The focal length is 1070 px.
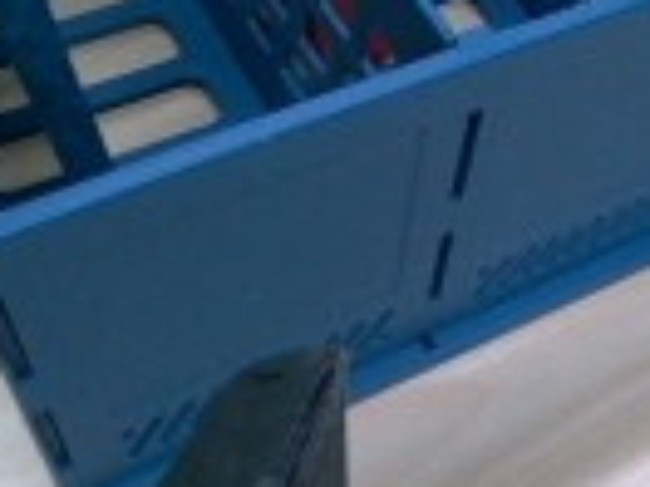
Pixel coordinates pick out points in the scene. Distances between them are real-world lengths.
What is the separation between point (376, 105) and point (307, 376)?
7.5 centimetres

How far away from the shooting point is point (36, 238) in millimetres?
152

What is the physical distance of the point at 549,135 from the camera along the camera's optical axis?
7.93 inches

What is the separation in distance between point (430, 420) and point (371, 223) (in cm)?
6.5

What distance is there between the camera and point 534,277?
9.83 inches

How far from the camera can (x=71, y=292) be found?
166mm

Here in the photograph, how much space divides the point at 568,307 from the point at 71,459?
121 millimetres

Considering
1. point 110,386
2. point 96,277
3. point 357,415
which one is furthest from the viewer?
point 357,415

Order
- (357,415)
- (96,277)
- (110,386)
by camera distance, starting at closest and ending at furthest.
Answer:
1. (96,277)
2. (110,386)
3. (357,415)

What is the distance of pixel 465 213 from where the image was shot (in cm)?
20.9

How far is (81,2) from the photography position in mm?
307

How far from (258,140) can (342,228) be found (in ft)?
0.12

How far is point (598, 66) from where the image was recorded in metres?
0.19

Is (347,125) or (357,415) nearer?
(347,125)

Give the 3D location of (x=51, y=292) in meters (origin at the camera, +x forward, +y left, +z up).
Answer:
(0.164, 0.039, -0.008)

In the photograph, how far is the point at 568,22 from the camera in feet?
0.58

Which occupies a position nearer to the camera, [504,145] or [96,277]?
[96,277]

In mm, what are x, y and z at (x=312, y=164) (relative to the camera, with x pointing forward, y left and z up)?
(172, 1, 12)

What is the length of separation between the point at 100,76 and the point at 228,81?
0.03m

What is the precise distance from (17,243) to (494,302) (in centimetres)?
12.6

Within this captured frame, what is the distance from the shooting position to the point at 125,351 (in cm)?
18.8

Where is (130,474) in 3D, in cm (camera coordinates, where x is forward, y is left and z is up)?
(22.3, 3.9, -4.8)
